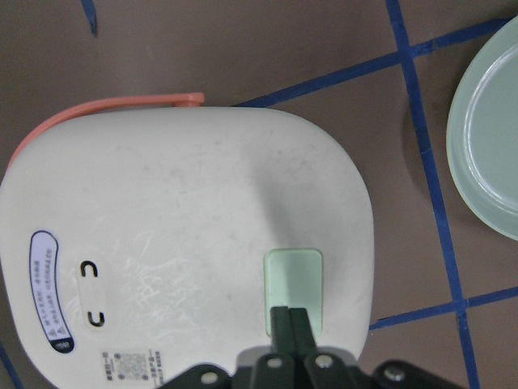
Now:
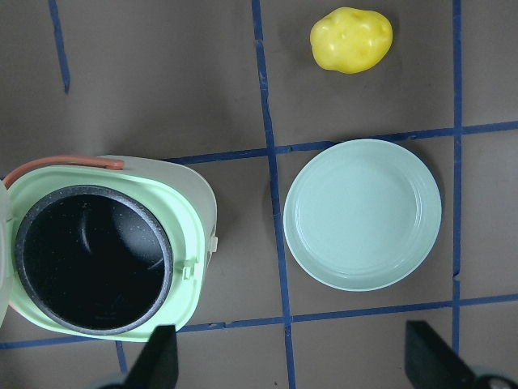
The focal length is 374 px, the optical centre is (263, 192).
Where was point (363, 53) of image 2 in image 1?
out of view
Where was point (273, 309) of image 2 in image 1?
[438, 294]
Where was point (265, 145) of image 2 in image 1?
[394, 47]
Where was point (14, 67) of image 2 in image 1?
[19, 14]
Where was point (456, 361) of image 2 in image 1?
on the gripper
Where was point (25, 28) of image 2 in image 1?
out of view
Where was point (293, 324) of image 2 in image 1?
[469, 310]
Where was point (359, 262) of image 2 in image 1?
out of view
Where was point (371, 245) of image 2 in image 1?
out of view
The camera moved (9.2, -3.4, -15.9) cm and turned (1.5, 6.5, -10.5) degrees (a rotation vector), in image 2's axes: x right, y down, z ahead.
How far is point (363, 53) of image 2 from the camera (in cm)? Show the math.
In image 1: out of view, so can't triangulate
Depth ≈ 41.9 cm
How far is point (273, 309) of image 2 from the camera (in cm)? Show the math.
In image 1: (438, 294)
Lens distortion: small
Without the rotation = (438, 294) rotated by (-1.5, -6.5, 10.5) degrees = (369, 326)
Disparity in x = 369 − 273 = 96 px
Pixels from centre = 369 − 263 = 106 px
Depth = (focal length × move right − pixels from centre × move ahead) / disparity = (374 × 9.2 − 106 × (-15.9)) / 96 = (3440.8 − (-1685.4)) / 96 = 5126.2 / 96 = 53.4 cm
